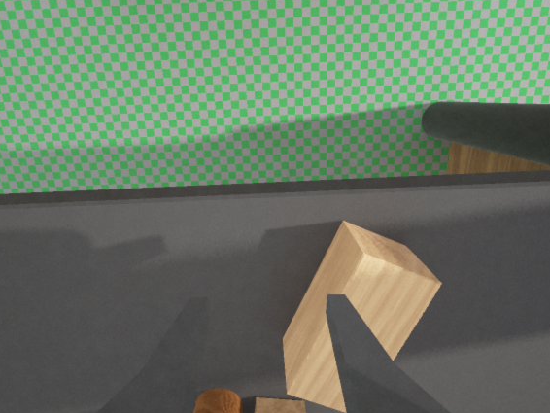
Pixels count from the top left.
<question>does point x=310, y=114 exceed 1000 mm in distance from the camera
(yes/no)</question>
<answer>no</answer>
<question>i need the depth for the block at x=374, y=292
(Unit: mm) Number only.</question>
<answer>162</answer>
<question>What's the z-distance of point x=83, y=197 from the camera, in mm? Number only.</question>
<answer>198</answer>
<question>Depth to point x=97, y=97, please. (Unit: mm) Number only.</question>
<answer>811</answer>
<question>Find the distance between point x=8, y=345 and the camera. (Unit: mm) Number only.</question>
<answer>216</answer>
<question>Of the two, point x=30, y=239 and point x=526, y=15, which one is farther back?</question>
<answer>point x=526, y=15</answer>
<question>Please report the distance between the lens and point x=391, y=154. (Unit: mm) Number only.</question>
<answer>876</answer>
